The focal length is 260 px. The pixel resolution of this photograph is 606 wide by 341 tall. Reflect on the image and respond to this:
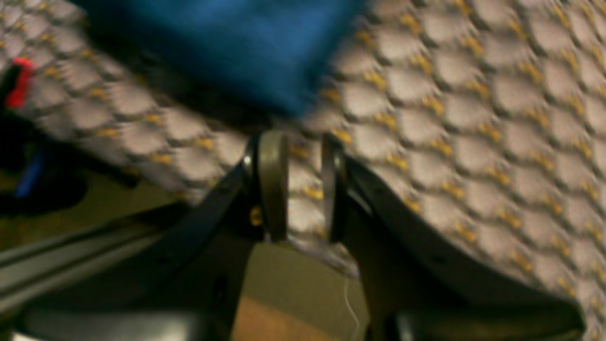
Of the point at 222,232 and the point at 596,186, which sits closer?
the point at 222,232

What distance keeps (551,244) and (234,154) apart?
20.1 centimetres

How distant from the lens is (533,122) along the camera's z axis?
5.95 inches

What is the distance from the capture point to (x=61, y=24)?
166 mm

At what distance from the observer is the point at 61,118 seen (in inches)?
6.57

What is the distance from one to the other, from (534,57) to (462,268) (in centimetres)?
16.5

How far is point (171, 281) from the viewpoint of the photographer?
0.169ft

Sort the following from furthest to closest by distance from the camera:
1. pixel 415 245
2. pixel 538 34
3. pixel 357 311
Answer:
pixel 357 311
pixel 538 34
pixel 415 245

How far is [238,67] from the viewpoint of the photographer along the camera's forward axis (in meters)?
0.129

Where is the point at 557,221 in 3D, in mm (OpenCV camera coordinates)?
(154, 31, 155)

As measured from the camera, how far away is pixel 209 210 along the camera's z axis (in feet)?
0.247

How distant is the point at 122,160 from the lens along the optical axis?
0.546 feet

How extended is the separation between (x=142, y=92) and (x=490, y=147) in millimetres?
216

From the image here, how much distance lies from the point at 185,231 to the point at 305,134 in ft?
0.347

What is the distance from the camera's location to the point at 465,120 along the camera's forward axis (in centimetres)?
15.4

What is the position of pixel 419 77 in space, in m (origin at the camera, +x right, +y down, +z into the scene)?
(0.069, -0.056, 0.155)

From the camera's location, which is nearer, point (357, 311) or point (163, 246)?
point (163, 246)

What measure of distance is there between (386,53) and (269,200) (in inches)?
4.70

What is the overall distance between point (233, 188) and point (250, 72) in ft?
0.230

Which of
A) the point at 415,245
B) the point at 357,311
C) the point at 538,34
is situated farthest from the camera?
the point at 357,311

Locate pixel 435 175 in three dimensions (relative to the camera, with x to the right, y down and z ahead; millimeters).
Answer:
(80, 3, 156)

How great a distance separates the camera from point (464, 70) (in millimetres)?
153

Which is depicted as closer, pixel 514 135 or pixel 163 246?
pixel 163 246
